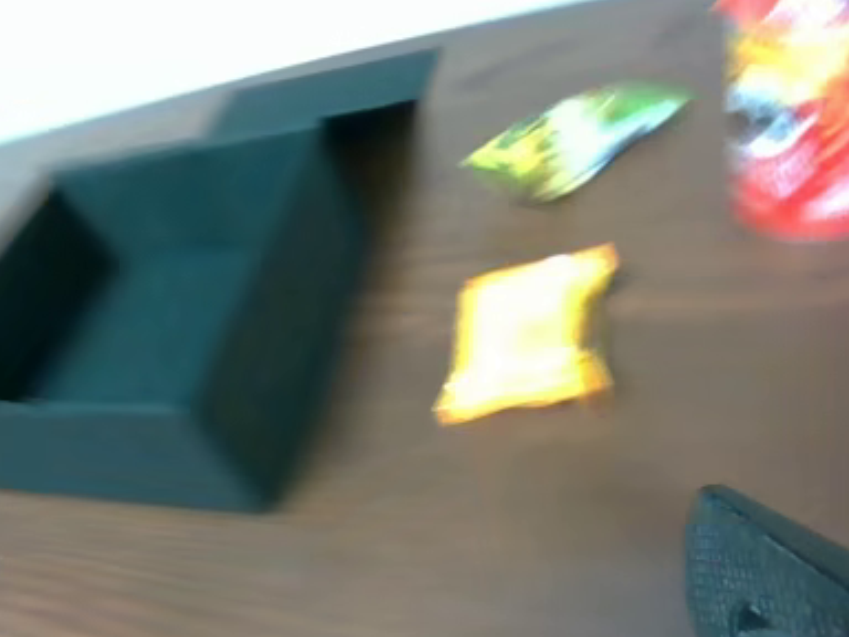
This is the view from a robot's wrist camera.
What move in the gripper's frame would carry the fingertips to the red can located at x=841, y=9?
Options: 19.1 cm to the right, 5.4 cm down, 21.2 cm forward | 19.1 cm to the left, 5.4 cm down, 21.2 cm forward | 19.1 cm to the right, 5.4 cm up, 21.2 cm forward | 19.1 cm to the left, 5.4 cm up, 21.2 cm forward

19.1 cm to the right, 5.4 cm up, 21.2 cm forward

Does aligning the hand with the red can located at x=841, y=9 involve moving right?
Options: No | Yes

Yes

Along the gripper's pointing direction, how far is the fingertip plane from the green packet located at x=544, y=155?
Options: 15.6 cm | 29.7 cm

29.7 cm

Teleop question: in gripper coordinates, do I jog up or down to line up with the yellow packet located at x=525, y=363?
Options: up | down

down

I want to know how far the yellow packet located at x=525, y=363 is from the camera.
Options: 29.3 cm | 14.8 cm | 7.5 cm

29.3 cm

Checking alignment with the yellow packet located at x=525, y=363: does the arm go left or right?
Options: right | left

right

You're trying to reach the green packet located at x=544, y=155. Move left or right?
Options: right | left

right

